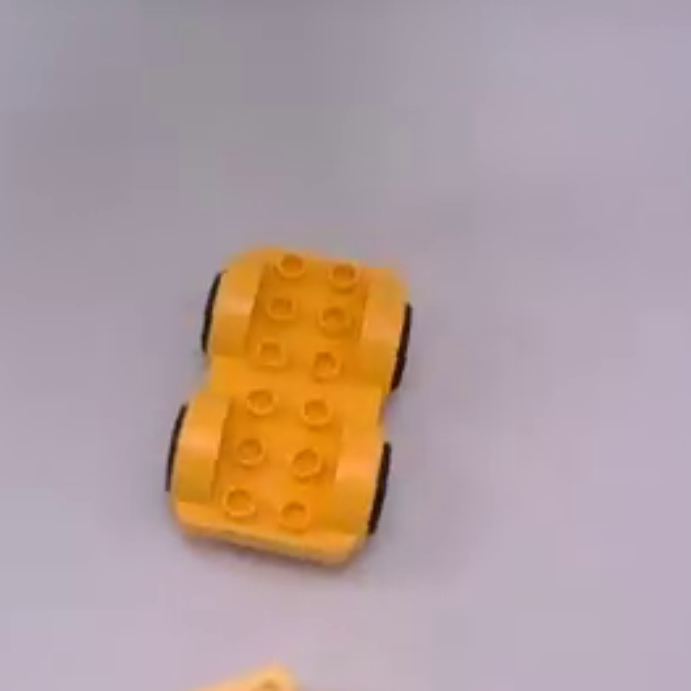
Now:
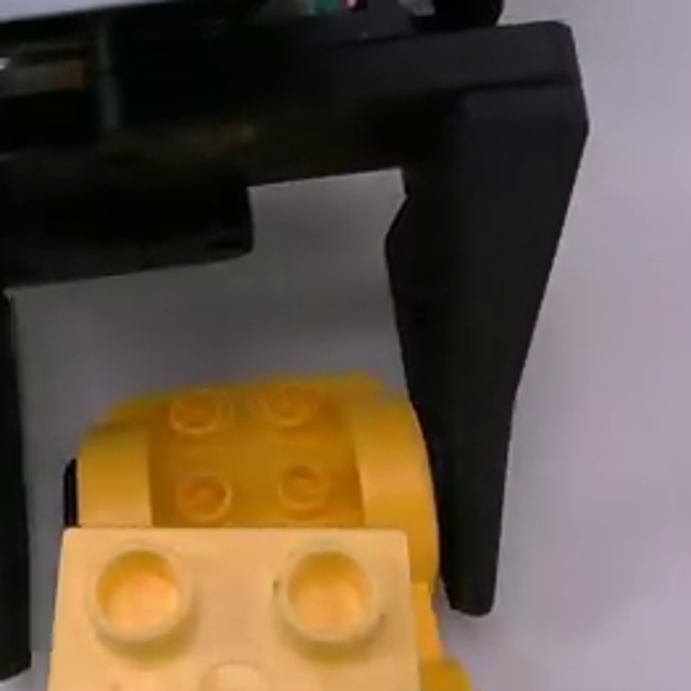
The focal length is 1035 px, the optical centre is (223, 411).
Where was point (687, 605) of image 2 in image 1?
[526, 435]
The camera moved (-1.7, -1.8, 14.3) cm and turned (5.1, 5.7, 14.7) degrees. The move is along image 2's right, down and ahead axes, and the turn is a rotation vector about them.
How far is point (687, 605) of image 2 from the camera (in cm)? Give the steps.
Match in image 1: (526, 435)
Lens distortion: small
Corrected for the turn = (526, 435) rotated by (-5.1, -5.7, -14.7) degrees = (427, 462)
Parallax in x = 427 - 687 = -260 px
Pixels from centre = 427 - 223 = 204 px
Depth = (focal length * move right - pixels from centre * move ahead) / parallax = (1035 * (-1.7) - 204 * 14.3) / (-260) = (-1759.5 - 2917.2) / (-260) = -4676.7 / (-260) = 18.0 cm
